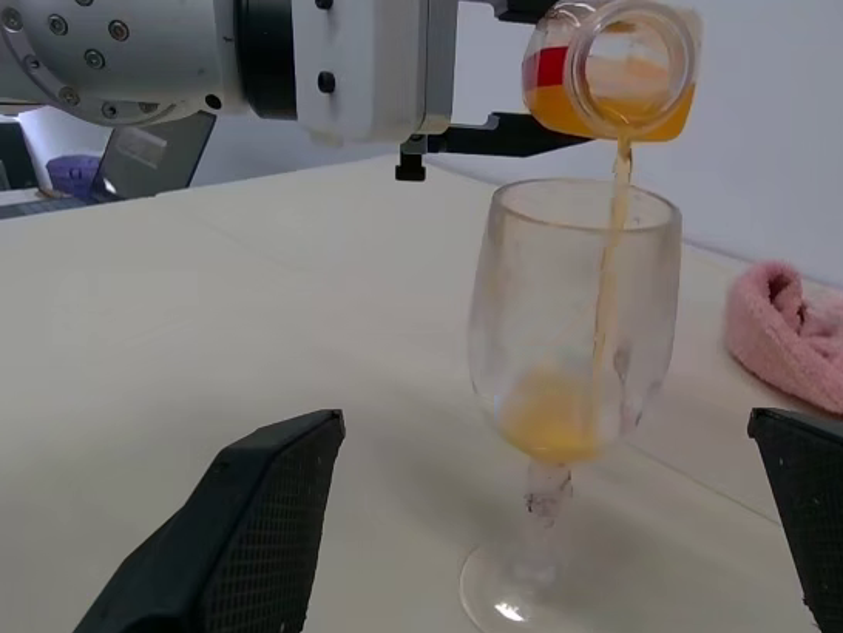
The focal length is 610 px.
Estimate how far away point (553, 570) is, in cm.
28.2
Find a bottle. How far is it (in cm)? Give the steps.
Pixel: (609, 68)
Edge pixels: (525, 57), (695, 78)
Apparent span = √((695 - 525)² + (78 - 57)²) = 171 px
Real span ≈ 5.7 cm
Distance from the camera = focal length · real span / apparent span = 610 · 5.7 / 171 = 20.3 cm
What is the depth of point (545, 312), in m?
0.183
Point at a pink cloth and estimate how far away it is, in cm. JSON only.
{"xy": [839, 354], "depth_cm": 40.7}
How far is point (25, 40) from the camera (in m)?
0.190
